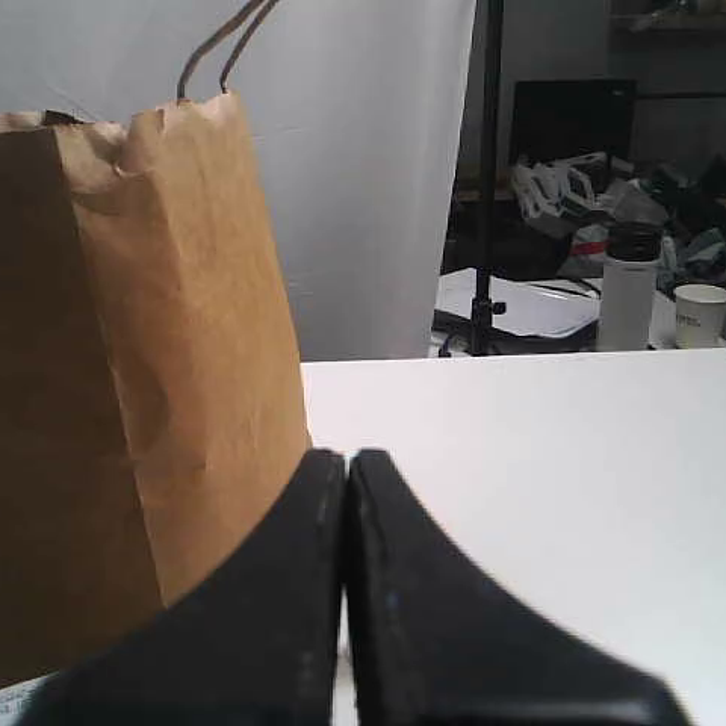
would 20 cm of forward travel leave the gripper short of the brown paper bag seen at <82, 380>
Format: JSON
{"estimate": false}
Is the brown paper bag seen at <82, 380> sitting left or right of the fingertips? Format: JSON
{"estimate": "left"}
